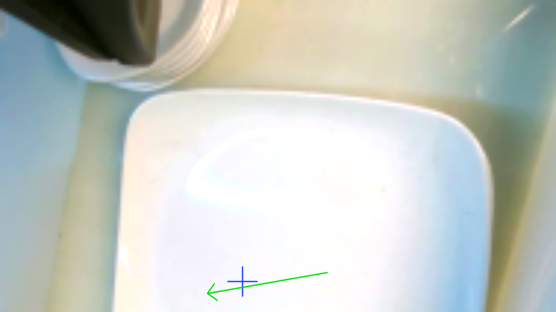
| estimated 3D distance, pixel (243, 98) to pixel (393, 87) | 99 millimetres. |
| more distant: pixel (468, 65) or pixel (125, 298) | Pixel (125, 298). |
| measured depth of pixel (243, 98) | 315 millimetres. |
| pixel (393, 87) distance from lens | 317 millimetres. |
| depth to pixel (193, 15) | 302 millimetres. |
